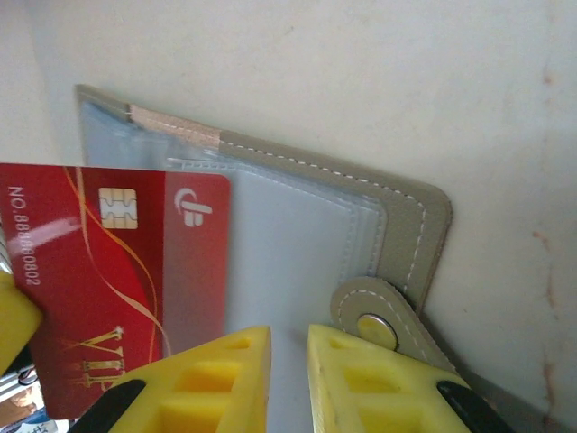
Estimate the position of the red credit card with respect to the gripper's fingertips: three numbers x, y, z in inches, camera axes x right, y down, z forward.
(-1.9, -0.9, 0.1)
